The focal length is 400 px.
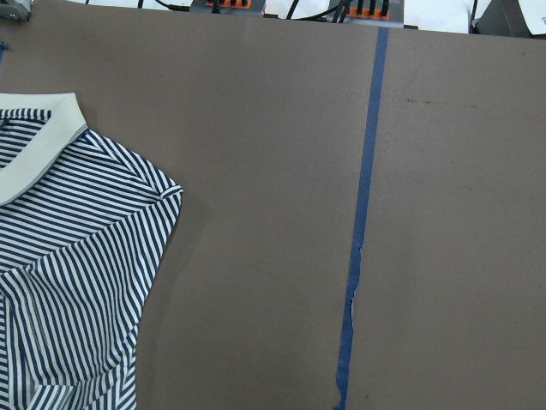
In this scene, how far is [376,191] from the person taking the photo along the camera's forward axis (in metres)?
0.360

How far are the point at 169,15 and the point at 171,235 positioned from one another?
23.6 cm

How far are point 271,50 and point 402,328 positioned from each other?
29.1cm

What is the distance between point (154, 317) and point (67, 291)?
82 mm

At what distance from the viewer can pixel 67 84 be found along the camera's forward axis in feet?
1.352

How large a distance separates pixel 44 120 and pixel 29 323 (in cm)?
19.4

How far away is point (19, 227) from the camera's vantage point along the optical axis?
0.377 metres

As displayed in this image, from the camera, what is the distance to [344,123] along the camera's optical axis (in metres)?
0.377

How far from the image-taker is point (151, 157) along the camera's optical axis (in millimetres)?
386

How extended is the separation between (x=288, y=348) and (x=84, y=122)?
289mm

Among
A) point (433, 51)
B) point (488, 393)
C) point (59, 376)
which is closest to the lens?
point (488, 393)

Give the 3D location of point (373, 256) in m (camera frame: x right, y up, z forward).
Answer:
(0.088, -0.045, 0.347)

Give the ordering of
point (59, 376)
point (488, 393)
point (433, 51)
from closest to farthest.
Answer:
point (488, 393)
point (59, 376)
point (433, 51)

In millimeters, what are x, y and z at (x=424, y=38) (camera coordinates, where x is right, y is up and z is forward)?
(150, 165, 391)

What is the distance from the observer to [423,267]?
0.341 meters

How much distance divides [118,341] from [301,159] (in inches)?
8.95

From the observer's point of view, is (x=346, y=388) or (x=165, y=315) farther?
(x=165, y=315)

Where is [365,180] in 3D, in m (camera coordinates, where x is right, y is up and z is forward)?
(0.085, 0.022, 0.363)

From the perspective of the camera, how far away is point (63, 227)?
374 mm

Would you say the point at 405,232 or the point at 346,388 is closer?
the point at 346,388

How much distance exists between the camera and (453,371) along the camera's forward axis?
0.320 metres

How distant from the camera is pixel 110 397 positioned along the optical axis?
31.9 cm

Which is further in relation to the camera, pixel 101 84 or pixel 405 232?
pixel 101 84
